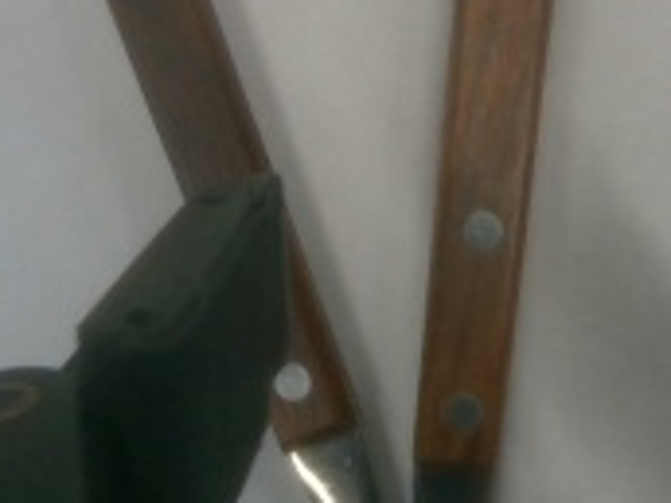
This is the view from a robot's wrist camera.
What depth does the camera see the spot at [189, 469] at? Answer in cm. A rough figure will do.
7 cm.
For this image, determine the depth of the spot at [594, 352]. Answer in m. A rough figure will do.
Looks like 0.14 m.
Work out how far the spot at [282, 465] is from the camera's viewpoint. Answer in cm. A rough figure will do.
Around 15 cm.
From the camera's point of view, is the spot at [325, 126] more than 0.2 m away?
no
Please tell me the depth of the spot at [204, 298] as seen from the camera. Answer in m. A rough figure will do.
0.08 m or so.
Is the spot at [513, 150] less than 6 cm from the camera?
no
